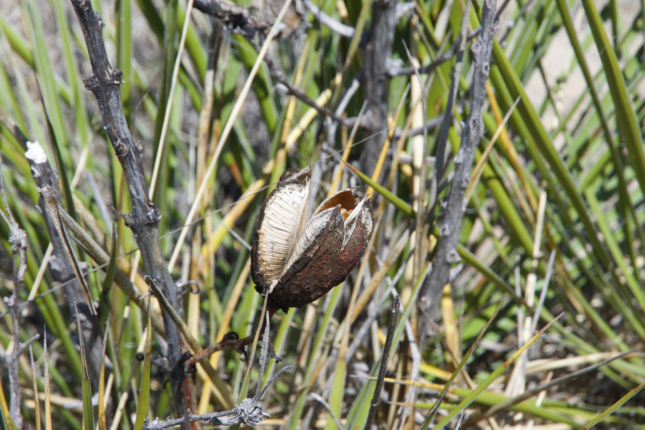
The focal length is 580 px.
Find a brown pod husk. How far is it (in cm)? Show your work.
Pixel: (308, 244)
Opposite edges: (267, 308), (345, 189)
Apparent span = √((345 - 267)² + (308 - 189)²) = 142 px
Physical span ≈ 5.5 cm
Distance from the camera = focal length · physical span / apparent span = 580 · 5.5 / 142 = 22.5 cm
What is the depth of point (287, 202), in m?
0.227
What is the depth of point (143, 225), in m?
0.257
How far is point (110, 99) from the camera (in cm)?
23.2
